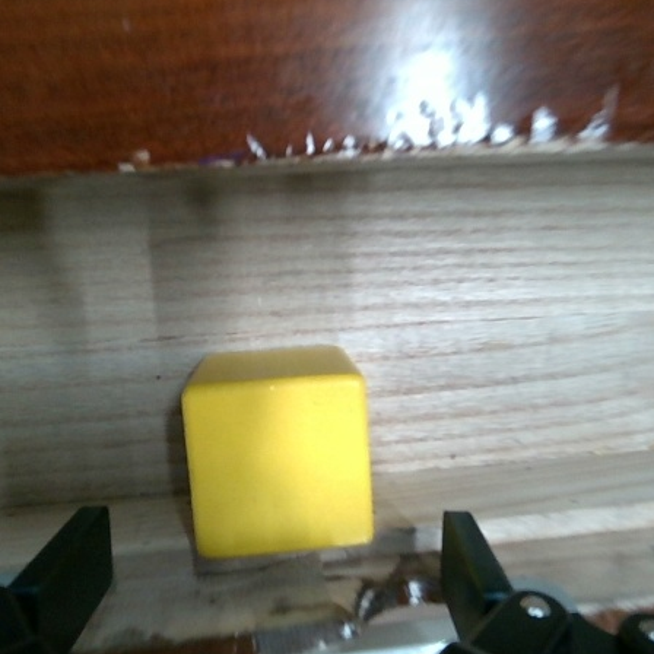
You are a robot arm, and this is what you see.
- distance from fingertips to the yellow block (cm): 3
